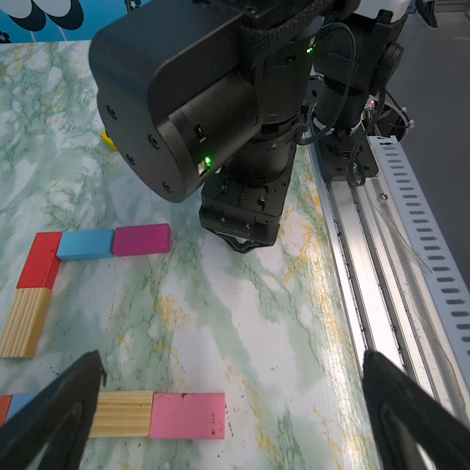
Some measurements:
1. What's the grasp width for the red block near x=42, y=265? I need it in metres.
Somewhere near 0.035 m.
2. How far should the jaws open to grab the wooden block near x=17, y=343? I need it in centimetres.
Roughly 3.3 cm.
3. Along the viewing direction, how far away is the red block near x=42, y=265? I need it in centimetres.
I'd say 28.9 cm.
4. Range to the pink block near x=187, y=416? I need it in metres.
0.220 m, roughly.
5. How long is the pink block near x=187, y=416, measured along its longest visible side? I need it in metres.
Approximately 0.060 m.
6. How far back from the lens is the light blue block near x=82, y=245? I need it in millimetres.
301 mm, roughly.
